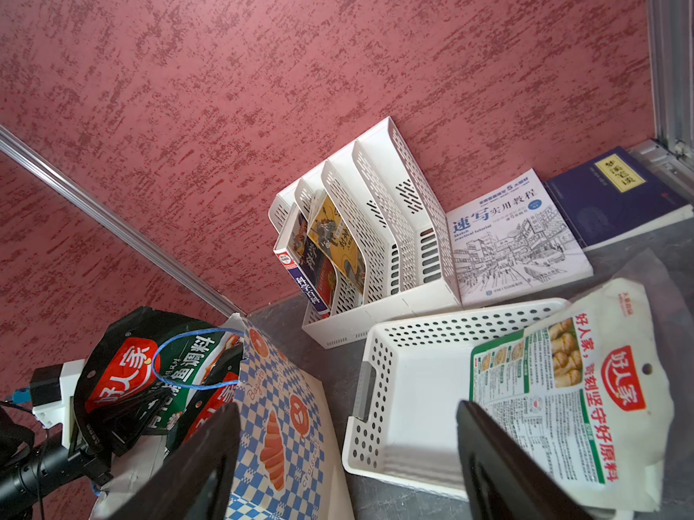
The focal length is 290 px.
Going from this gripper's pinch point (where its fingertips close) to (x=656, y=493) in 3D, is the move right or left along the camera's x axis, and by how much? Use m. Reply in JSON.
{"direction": "right", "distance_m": 0.215}

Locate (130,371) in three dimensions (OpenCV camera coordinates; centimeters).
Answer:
(-27.6, 13.2, 37.1)

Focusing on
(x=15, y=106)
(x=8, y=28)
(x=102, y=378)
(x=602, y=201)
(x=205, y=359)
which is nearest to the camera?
(x=102, y=378)

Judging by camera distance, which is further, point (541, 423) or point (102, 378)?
point (102, 378)

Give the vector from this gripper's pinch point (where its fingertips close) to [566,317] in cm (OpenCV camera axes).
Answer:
(24.6, 1.1, 23.6)

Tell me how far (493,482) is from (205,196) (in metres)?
0.82

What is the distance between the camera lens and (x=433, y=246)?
66.8cm

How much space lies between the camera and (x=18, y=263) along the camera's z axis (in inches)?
26.17

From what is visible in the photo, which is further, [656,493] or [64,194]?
[64,194]

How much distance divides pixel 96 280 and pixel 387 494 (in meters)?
0.85

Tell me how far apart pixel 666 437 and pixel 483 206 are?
48.4cm

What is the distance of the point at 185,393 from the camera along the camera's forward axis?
43.0 centimetres

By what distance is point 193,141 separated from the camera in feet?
2.14

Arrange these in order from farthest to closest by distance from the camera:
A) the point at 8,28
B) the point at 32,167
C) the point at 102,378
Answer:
the point at 32,167 > the point at 8,28 > the point at 102,378

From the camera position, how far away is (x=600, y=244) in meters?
0.45

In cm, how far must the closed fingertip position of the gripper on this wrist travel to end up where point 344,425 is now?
49.5

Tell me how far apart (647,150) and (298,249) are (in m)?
0.65

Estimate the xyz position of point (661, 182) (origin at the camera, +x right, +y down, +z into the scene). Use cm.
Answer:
(46.7, -10.8, 43.8)

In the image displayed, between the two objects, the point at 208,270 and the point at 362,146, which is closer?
the point at 362,146

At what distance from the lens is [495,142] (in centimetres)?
57.7

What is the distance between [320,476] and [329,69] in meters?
0.60

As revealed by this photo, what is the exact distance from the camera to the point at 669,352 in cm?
23.5

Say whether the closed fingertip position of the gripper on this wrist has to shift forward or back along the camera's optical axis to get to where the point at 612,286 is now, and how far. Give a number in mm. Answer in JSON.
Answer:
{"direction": "forward", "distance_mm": 195}

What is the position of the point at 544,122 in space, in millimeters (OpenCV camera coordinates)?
(366, -239, 542)

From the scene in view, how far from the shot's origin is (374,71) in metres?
0.52

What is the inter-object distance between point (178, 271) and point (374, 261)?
0.67 meters

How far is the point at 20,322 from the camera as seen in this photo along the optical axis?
0.64 meters
